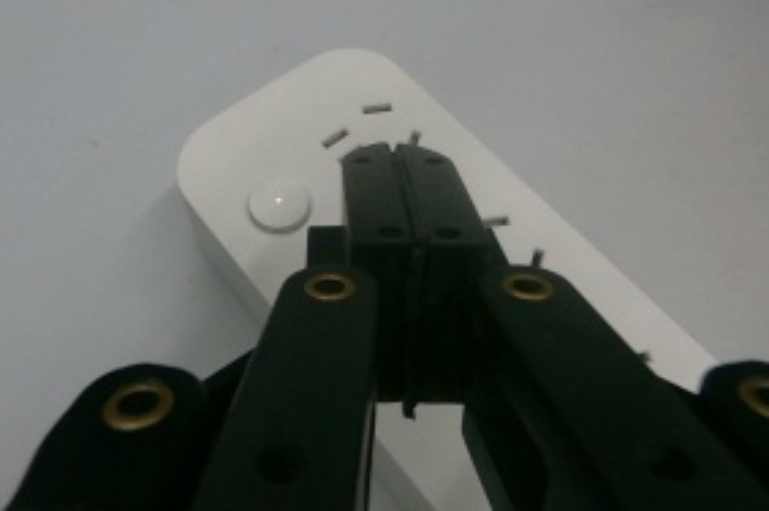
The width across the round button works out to 1.4 cm.
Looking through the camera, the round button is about 14.2 cm away.
